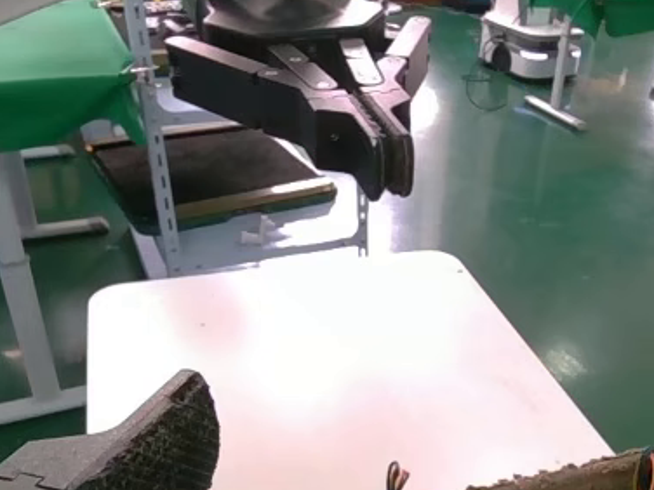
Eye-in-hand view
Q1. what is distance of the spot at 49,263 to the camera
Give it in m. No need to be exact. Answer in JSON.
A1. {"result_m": 2.4}

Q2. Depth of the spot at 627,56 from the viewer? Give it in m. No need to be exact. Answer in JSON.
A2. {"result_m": 5.0}

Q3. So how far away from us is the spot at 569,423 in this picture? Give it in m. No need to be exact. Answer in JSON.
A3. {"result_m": 0.8}

